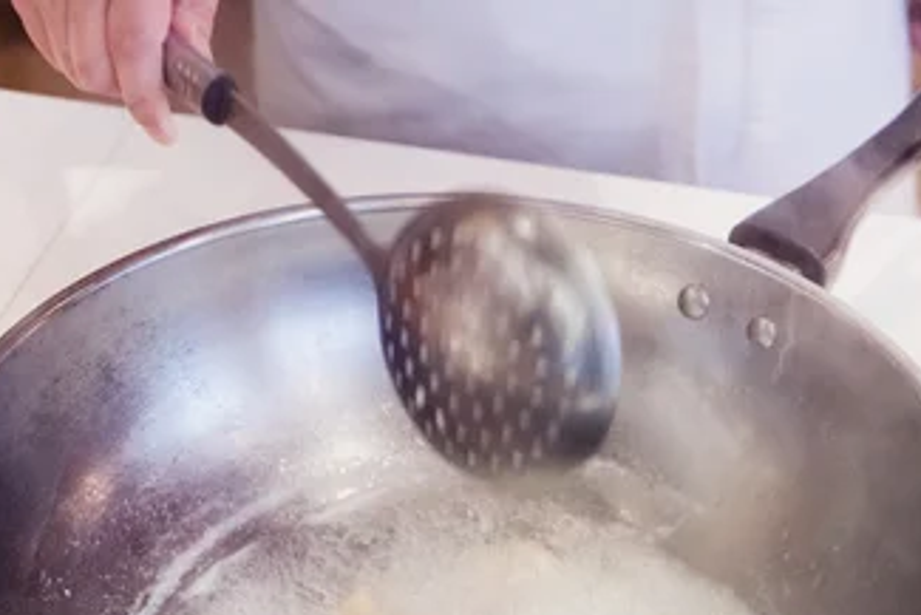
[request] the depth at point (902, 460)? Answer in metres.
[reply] About 0.866 metres
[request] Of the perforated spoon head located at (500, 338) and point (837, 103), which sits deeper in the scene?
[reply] Point (837, 103)
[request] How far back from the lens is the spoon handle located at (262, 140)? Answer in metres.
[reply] About 0.883 metres
